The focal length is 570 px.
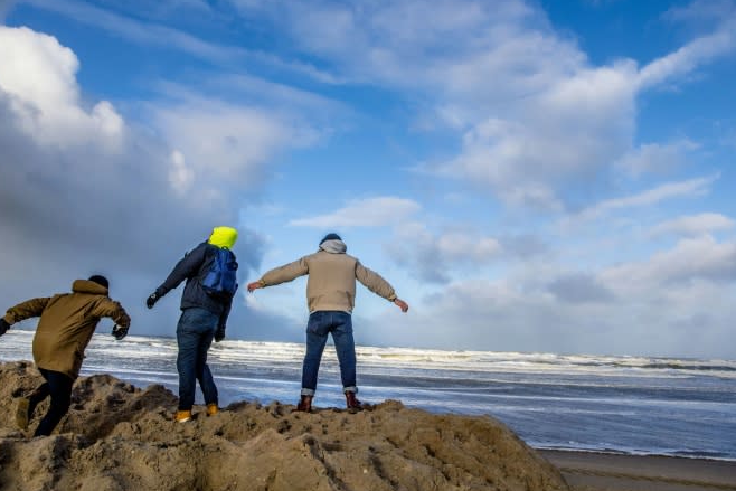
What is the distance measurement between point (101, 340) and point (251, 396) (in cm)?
3666

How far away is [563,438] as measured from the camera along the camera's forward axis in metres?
7.61

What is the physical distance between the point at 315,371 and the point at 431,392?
7974 millimetres

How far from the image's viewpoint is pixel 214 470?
3.29 meters

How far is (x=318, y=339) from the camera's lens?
638 cm

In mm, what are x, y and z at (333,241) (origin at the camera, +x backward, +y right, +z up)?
(-6642, -396, 48)

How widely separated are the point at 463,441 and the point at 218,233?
3.20 meters

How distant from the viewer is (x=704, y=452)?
23.2 ft

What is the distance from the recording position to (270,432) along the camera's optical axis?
3.62 m

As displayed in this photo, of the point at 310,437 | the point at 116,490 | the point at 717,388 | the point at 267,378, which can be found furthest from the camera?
the point at 717,388

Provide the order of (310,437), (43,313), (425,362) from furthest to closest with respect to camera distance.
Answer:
1. (425,362)
2. (43,313)
3. (310,437)

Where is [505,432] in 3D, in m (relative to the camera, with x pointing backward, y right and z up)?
(-4.41, 1.05, -1.44)

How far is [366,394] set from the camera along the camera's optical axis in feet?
40.0

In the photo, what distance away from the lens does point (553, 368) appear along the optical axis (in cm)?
3260

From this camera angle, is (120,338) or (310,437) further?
(120,338)

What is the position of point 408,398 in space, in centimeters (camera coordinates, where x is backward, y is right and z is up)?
(-1147, 82, -308)

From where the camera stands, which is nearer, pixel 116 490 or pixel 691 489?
pixel 116 490

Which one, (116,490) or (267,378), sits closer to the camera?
(116,490)

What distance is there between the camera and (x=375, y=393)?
12556 mm

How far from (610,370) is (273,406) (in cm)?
3015

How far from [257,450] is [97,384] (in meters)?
4.17

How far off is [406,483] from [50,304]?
11.5 feet

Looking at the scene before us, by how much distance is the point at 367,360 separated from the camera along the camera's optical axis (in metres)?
33.4
